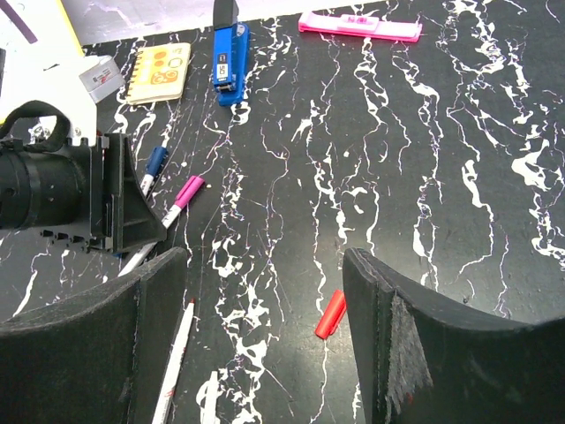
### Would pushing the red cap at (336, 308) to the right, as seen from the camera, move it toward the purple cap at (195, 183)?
no

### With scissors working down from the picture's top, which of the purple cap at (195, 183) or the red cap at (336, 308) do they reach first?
the purple cap

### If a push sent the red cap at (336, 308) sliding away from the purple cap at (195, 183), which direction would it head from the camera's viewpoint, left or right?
right

